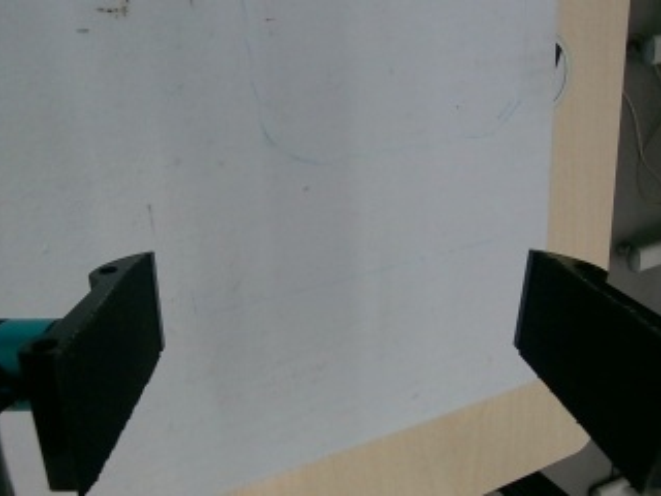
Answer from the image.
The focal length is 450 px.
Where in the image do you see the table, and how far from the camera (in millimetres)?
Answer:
(587, 156), 363 mm
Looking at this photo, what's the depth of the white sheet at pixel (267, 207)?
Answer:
243 mm
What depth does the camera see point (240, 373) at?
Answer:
259 mm
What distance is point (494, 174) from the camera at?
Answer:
304 mm
